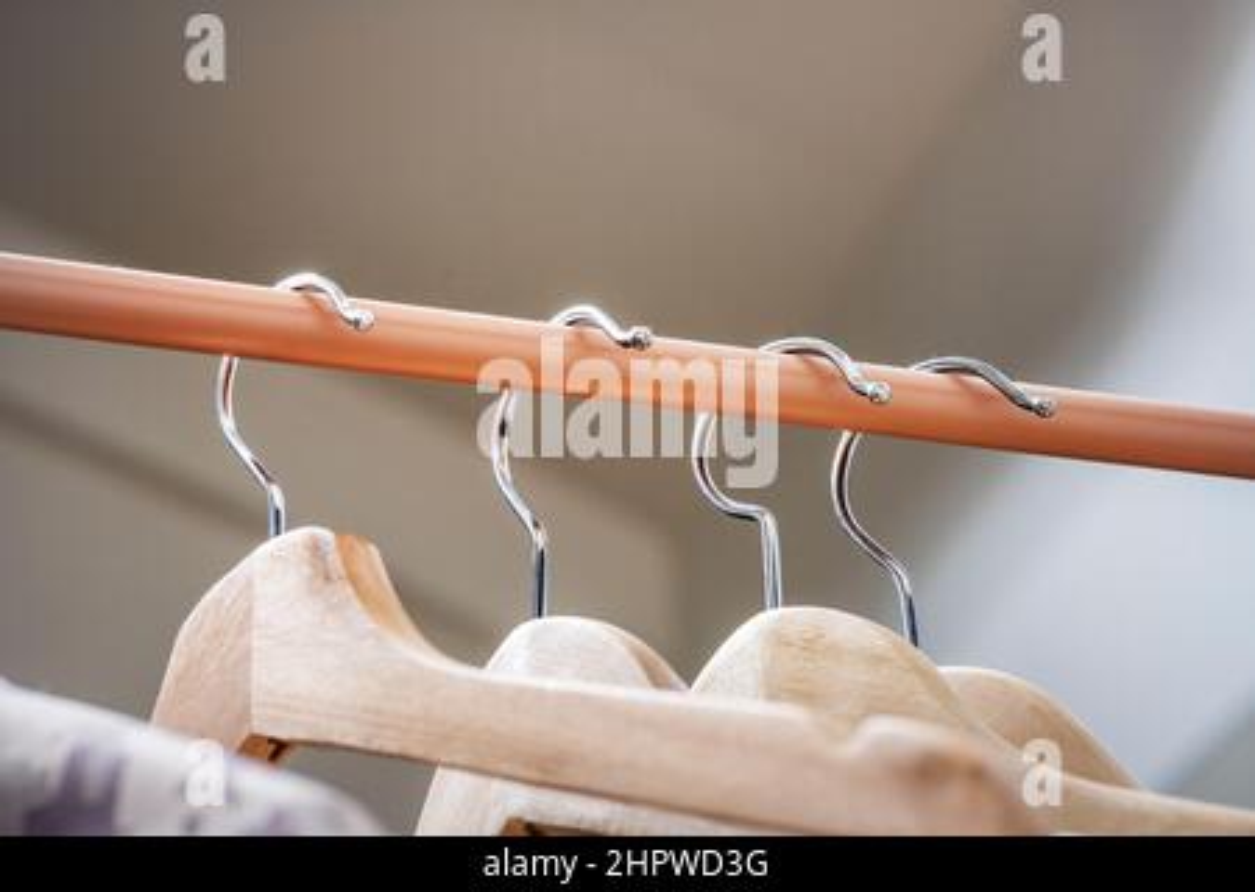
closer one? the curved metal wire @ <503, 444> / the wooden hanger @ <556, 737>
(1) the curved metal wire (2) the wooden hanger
2
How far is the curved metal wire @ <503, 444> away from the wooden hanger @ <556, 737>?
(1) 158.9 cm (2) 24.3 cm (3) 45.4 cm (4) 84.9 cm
2
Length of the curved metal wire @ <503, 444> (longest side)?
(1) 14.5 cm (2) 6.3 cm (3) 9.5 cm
3
